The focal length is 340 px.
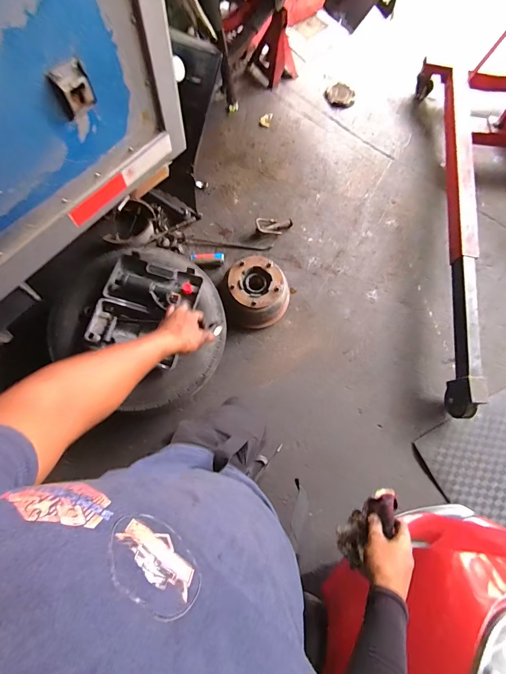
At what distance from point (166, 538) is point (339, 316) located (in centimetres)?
154.3

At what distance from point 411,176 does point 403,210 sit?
23.1 cm

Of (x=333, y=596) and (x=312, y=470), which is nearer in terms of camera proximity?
(x=333, y=596)

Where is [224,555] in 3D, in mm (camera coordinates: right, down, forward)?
(-26, 202, 313)

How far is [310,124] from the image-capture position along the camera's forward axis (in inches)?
79.04

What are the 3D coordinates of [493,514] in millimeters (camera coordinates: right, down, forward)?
(1050, 777, 1477)

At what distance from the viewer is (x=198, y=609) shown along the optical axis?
0.22 m

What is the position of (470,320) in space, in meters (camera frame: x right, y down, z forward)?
(0.961, -0.071, 1.492)

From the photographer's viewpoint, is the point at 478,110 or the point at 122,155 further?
the point at 478,110

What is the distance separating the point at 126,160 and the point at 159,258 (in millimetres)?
734

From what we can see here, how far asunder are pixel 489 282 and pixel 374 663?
1859 millimetres

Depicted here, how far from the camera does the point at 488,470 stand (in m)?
1.53

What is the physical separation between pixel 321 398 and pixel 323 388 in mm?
49

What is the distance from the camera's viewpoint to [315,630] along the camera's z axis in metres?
0.93

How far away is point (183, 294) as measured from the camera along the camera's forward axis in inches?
55.60

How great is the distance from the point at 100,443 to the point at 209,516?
1074 mm

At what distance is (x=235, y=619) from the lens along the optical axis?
9.46 inches

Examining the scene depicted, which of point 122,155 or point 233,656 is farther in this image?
point 122,155

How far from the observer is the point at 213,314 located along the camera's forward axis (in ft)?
4.80

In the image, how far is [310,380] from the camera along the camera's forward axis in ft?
5.26

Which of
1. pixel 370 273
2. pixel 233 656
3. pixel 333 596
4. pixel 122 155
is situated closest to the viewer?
pixel 233 656

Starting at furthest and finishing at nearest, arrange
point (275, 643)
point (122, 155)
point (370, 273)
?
point (370, 273)
point (122, 155)
point (275, 643)

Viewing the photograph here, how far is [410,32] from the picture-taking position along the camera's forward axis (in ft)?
6.42
